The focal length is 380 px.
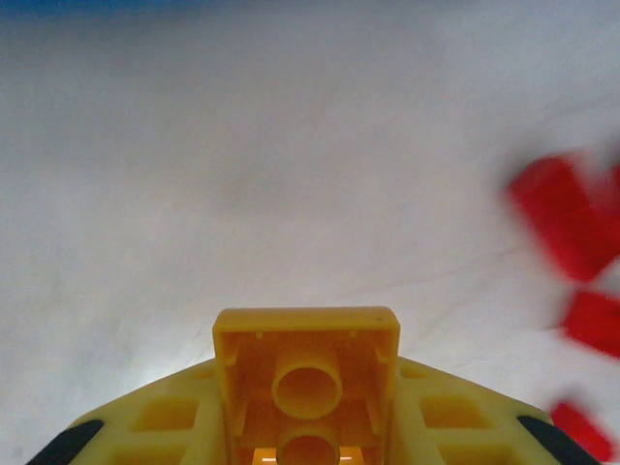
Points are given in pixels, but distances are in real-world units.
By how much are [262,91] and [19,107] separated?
103 millimetres

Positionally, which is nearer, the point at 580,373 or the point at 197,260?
the point at 197,260

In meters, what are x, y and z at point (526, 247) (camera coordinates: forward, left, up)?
(0.208, -0.123, -0.008)

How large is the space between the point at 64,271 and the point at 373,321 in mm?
160

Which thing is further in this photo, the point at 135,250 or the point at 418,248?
the point at 418,248

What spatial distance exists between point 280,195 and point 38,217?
0.107 m

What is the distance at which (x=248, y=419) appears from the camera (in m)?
0.063

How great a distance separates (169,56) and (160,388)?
0.483 ft

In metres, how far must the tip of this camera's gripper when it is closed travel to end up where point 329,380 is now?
0.028

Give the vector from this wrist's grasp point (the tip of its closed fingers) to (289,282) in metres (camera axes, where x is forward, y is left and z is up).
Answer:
(0.095, 0.008, 0.011)

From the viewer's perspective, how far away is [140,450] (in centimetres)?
5.4

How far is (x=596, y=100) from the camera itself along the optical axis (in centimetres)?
20.5

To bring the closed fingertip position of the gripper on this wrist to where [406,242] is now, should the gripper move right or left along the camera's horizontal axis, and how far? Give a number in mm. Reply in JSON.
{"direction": "right", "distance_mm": 52}

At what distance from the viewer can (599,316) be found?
0.201 m

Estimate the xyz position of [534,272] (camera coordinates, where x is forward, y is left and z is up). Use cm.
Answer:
(21.1, -12.9, -2.2)

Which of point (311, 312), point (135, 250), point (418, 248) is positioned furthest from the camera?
point (418, 248)

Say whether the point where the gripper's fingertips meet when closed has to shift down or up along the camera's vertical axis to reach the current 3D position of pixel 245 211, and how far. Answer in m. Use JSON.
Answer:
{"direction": "up", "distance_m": 0.046}

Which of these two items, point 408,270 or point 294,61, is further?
point 408,270

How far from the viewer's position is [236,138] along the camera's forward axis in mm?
175

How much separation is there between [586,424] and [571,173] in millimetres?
148

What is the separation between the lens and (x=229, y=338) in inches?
2.50

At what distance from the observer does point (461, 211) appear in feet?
0.654

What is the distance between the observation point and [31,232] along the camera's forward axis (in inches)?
6.52

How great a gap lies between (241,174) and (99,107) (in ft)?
0.221

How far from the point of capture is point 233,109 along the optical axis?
0.174 meters

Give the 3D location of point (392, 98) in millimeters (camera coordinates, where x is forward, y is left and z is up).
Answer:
(186, -43, 66)

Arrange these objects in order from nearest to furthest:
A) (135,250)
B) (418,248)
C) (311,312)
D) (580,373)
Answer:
(311,312)
(135,250)
(418,248)
(580,373)
